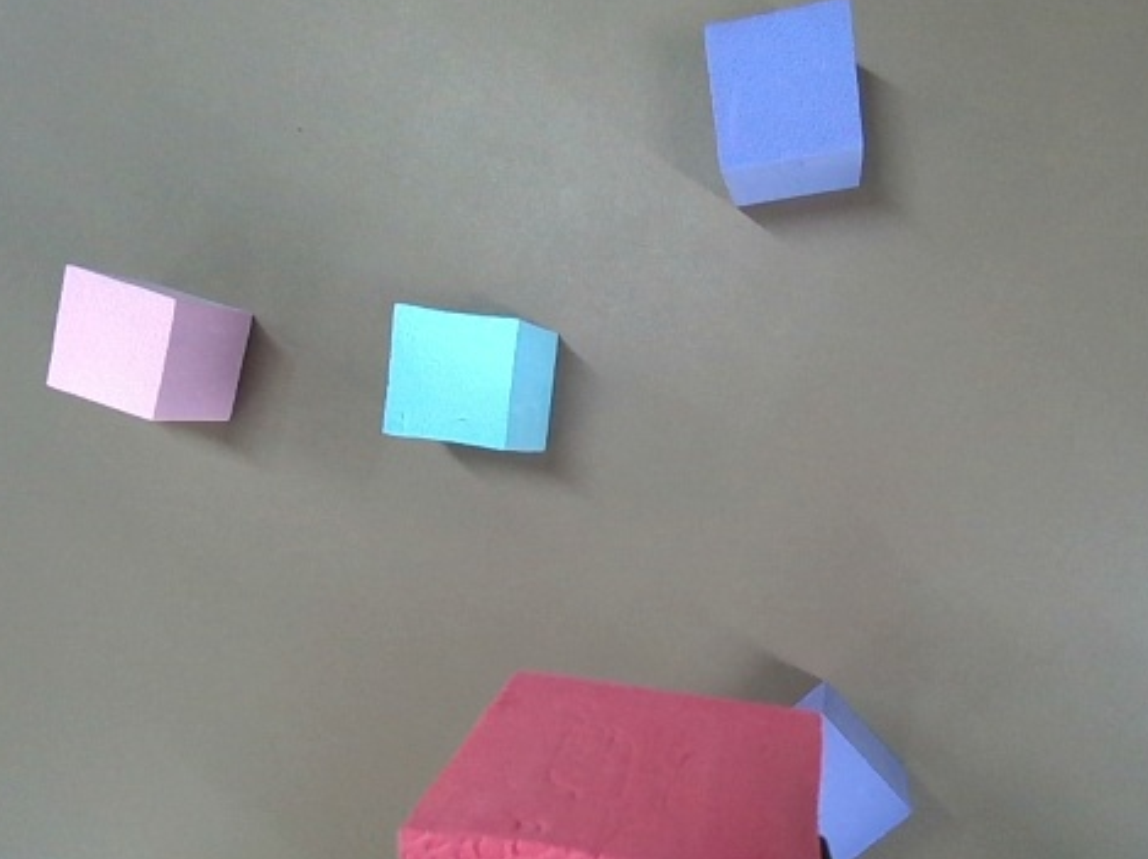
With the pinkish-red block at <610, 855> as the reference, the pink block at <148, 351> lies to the left in the picture.
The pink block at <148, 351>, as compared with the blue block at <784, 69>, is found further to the left in the image.
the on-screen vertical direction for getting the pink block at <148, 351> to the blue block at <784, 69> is up
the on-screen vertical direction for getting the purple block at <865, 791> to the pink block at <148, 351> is up
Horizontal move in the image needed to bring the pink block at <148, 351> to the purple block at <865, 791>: right.
